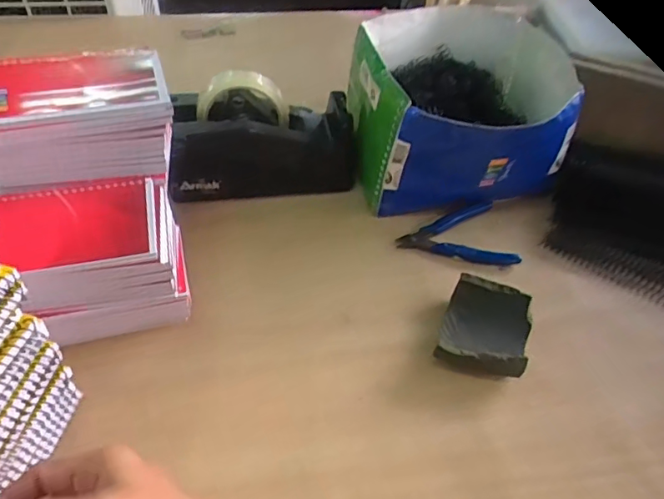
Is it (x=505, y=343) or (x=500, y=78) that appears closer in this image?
(x=505, y=343)

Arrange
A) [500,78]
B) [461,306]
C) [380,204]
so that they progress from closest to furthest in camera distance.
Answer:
[461,306] → [380,204] → [500,78]

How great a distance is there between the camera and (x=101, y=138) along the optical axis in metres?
0.44

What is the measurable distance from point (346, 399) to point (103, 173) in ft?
0.93

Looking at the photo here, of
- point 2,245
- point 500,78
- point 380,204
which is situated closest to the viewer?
point 2,245

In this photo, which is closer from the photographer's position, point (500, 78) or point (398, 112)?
point (398, 112)

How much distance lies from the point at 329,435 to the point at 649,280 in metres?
0.38

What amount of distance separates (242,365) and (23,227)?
0.21 metres

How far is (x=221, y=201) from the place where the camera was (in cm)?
62.5

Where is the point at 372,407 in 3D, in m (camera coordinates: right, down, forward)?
(0.034, 0.133, 0.446)

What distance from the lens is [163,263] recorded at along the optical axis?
16.06 inches

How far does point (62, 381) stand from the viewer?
405 millimetres

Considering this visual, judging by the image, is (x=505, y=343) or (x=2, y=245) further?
(x=505, y=343)

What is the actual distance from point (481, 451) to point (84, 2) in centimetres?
89.5

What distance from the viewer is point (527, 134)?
0.51 metres

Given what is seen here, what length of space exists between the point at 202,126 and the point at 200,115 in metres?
0.03

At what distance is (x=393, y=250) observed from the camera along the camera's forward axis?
1.880 feet

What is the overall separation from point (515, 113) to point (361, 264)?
0.31 metres

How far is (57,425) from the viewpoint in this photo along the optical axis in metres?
0.41

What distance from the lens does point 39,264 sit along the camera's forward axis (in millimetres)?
398

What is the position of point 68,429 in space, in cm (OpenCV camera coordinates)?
(-21.1, 14.4, 42.5)

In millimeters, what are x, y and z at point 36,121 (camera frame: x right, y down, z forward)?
(-232, -100, 415)

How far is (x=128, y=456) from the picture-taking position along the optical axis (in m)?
0.30
